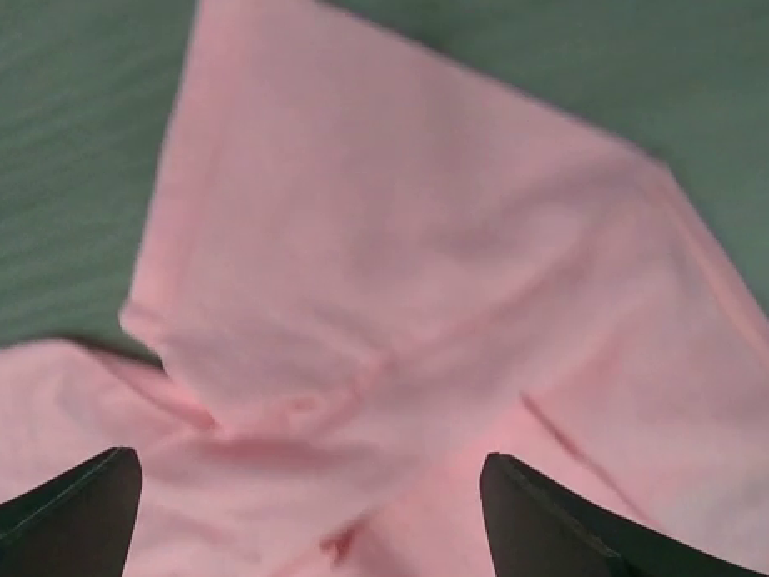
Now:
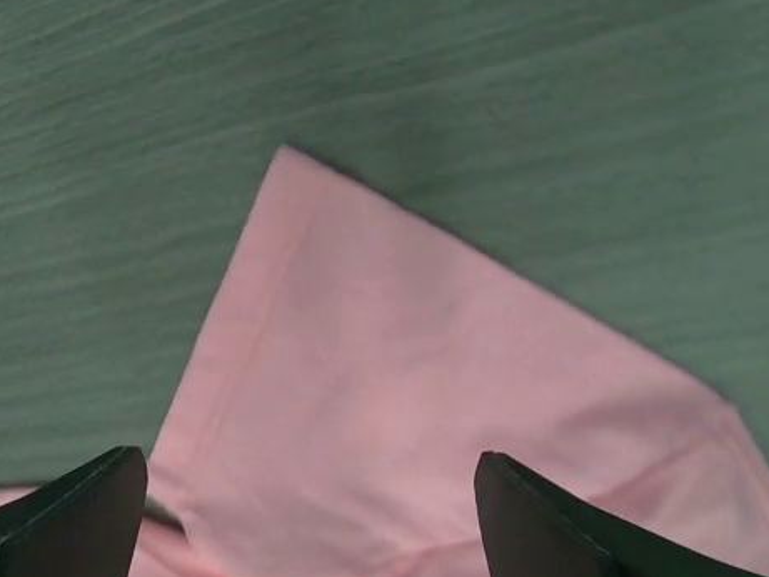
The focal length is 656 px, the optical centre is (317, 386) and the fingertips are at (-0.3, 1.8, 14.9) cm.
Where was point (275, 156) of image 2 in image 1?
out of view
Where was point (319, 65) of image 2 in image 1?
out of view
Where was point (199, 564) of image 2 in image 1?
[178, 396]
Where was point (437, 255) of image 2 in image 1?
[370, 49]
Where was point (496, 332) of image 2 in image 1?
[432, 121]
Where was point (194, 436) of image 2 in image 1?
[165, 269]
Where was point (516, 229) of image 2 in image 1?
[441, 12]
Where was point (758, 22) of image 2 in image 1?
out of view
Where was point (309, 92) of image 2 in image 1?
out of view
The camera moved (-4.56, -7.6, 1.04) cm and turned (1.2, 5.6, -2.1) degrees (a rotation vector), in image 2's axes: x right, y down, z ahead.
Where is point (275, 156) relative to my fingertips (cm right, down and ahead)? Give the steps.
In image 1: out of view, so can't triangulate
Depth by eye ≈ 24.7 cm
Right of the camera = (x - centre x) × depth / focal length = (275 - 317) × 24.7 / 656 = -1.6 cm
Down from the camera = (y - centre y) × depth / focal length = (156 - 386) × 24.7 / 656 = -8.7 cm
Offset = (right, down, depth) - fingertips = (-1.6, -8.7, 24.7) - (-0.3, 1.8, 14.9) = (-1.3, -10.5, 9.8) cm
If I closed now, would that point be between the fingertips? no
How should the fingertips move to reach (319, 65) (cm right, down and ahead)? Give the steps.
In image 1: out of view, so can't triangulate
Depth by eye ≈ 23.3 cm
Right of the camera = (x - centre x) × depth / focal length = (319 - 317) × 23.3 / 656 = 0.1 cm
Down from the camera = (y - centre y) × depth / focal length = (65 - 386) × 23.3 / 656 = -11.4 cm
Offset = (right, down, depth) - fingertips = (0.1, -11.4, 23.3) - (-0.3, 1.8, 14.9) = (0.4, -13.2, 8.4) cm
If I closed now, would that point be between the fingertips? no
